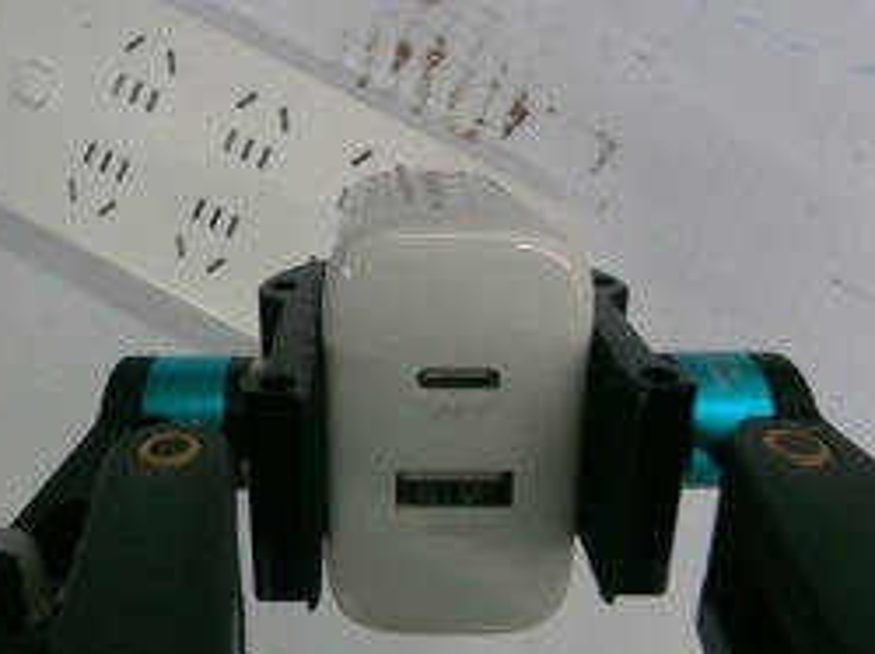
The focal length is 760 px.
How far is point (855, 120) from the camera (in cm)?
25.4
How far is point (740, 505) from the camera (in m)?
0.067
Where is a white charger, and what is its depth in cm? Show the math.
Location: (456, 299)
Opposite edges: (330, 402), (582, 402)
Size in pixels = 582 - 330 = 252 px
Physical size ~ 2.9 cm
Distance = focal length * physical size / size in pixels = 760 * 2.9 / 252 = 8.7 cm
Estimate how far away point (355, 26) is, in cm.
26.9
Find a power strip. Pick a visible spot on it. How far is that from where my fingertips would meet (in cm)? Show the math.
Where the fingertips would meet: at (416, 323), depth ~ 11.2 cm
Power strip: at (138, 131), depth ~ 25.3 cm
Forward = object depth - fingertip depth = 25.3 - 11.2 = 14.1 cm
Right of the fingertips ~ -8.1 cm
Down from the fingertips ~ -5.6 cm
Total distance = sqrt(forward**2 + right**2 + down**2) = sqrt(14.1**2 + (-8.1)**2 + (-5.6)**2) = 17.2 cm
